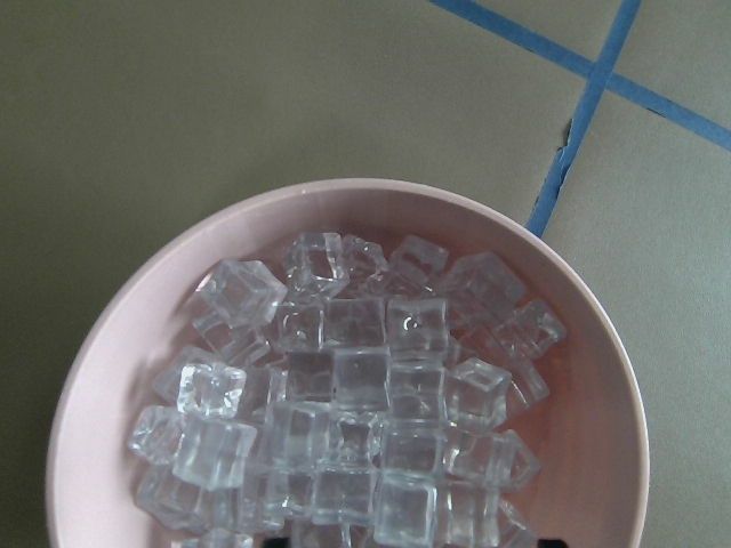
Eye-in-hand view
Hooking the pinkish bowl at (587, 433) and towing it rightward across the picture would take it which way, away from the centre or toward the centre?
Away from the centre

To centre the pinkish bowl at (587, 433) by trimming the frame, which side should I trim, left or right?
Left

